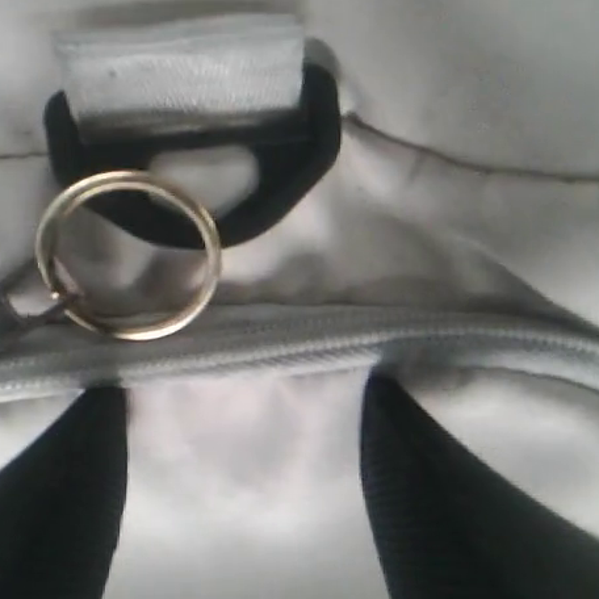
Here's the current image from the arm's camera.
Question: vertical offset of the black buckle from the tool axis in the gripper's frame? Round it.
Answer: Up by 5 cm.

